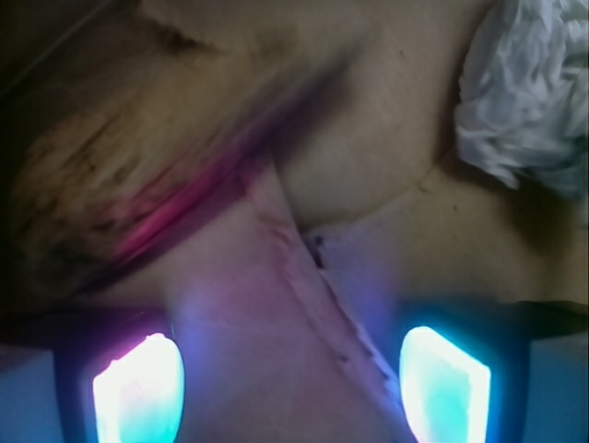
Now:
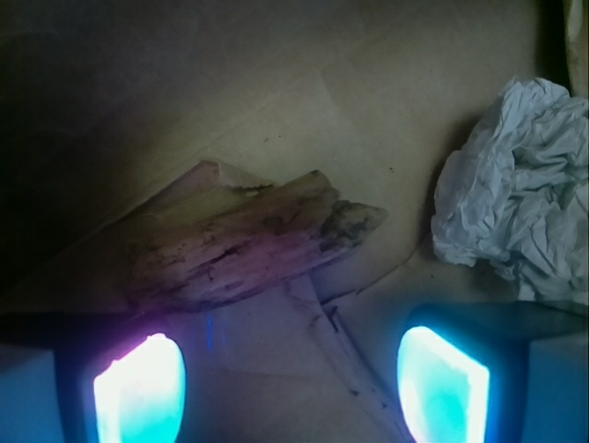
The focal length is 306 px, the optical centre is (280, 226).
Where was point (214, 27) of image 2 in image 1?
out of view
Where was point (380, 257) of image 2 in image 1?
[385, 175]
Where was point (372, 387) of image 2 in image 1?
[369, 353]
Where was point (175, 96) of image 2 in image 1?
out of view
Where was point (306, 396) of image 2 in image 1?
[279, 360]
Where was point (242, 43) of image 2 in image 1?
out of view
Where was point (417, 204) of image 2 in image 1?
[436, 105]
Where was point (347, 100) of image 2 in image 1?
out of view
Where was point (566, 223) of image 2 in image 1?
out of view
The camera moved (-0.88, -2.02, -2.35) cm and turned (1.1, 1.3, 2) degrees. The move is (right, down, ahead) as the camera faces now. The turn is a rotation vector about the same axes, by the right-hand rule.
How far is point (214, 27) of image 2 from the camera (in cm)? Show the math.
Same point in image 1: out of view, so can't triangulate
Depth ≈ 7.1 cm
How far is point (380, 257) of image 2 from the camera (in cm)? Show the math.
Same point in image 1: (385, 175)
Lens distortion: small
With the camera's turn undone = (385, 175) rotated by (-1.1, -1.3, -2) degrees = (375, 178)
Disparity in y = 178 - 257 = -79 px
Pixels from centre = 178 - 226 = -48 px
Depth = (focal length * move down - pixels from centre * move ahead) / disparity = (306 * (-2.02) - (-48) * (-2.35)) / (-79) = (-618.12 - 112.8) / (-79) = -730.92 / (-79) = 9.3 cm
